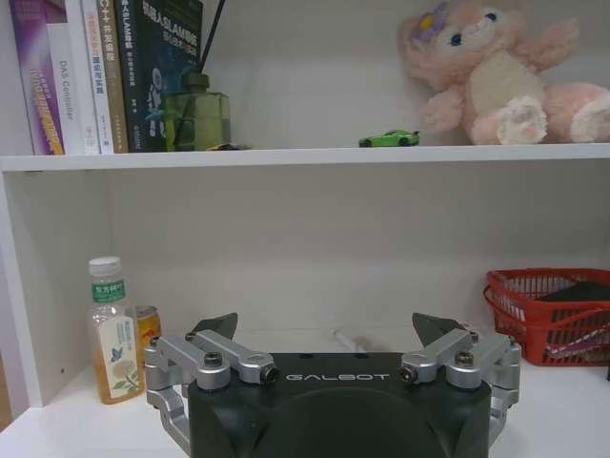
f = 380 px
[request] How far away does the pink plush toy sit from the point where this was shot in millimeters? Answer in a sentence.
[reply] I'd say 569 mm.
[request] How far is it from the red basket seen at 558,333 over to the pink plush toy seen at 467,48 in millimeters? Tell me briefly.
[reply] 460 mm
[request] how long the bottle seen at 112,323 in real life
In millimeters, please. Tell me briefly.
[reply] around 204 mm
